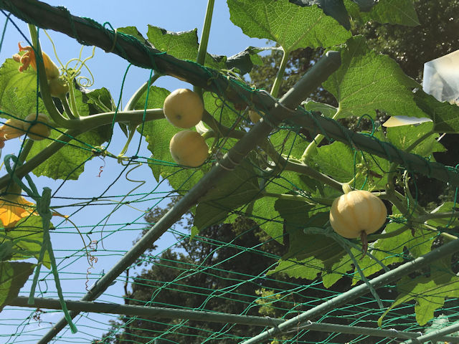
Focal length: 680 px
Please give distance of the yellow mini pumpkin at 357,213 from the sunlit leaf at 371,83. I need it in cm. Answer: Roughly 25.4 cm.
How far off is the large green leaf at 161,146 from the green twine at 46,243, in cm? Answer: Roughly 36.2 cm.
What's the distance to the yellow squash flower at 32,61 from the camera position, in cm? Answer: Roughly 95.4 cm.
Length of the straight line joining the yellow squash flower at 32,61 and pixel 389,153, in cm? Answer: Roughly 55.0 cm.
